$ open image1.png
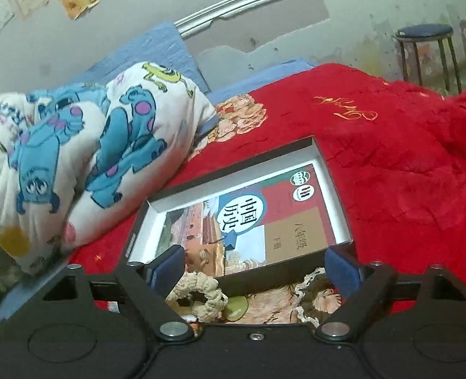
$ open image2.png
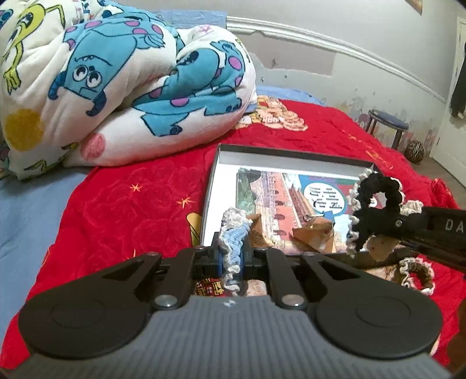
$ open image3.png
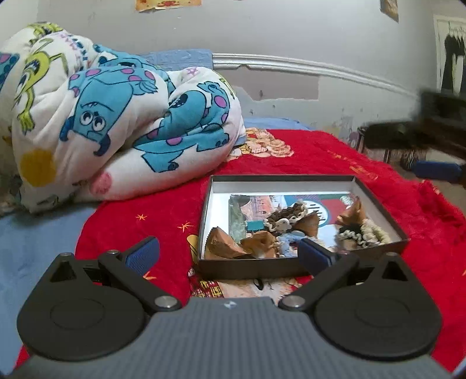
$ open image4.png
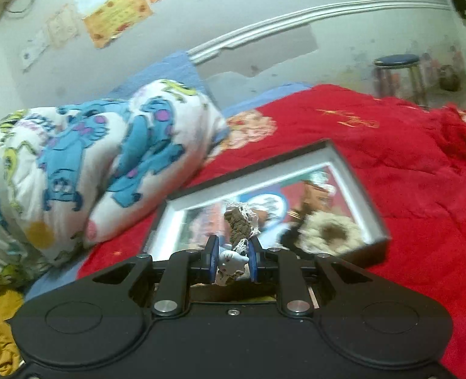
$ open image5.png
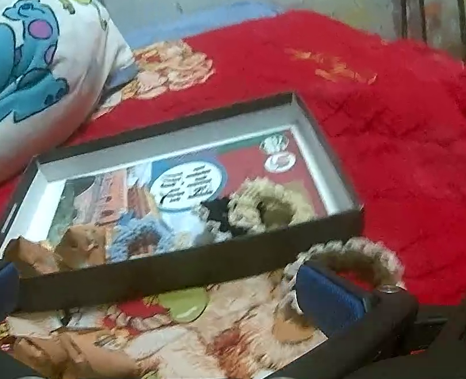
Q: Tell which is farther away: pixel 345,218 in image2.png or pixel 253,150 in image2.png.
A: pixel 253,150 in image2.png
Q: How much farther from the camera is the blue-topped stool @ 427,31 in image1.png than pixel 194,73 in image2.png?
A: 47.2 cm
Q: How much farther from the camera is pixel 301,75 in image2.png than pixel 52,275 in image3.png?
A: 111.1 cm
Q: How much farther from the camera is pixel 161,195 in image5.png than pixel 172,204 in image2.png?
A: 12.0 cm
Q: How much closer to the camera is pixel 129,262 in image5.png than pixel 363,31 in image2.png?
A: 71.4 cm
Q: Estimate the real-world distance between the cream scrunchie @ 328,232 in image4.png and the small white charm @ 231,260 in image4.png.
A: approx. 13.5 cm
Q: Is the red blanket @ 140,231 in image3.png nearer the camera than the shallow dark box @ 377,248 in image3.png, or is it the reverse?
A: the shallow dark box
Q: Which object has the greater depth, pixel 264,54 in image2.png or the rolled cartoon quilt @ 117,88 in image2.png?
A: pixel 264,54 in image2.png
